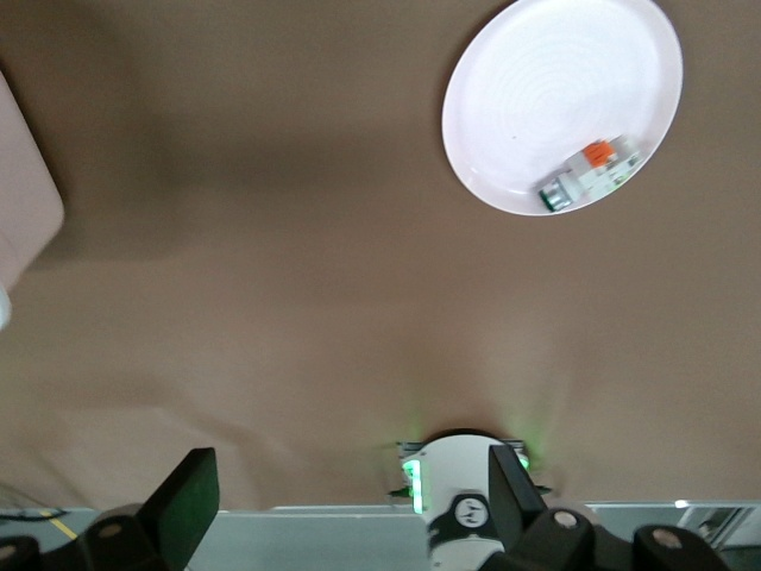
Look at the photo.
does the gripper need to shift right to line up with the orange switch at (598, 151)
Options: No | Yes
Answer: Yes
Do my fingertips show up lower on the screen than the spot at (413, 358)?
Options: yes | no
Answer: yes
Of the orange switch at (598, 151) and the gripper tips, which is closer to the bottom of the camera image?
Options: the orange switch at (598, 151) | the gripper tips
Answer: the gripper tips
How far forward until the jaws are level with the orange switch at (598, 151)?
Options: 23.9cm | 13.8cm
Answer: 23.9cm
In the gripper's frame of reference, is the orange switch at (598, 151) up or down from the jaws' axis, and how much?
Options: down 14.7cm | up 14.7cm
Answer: up 14.7cm
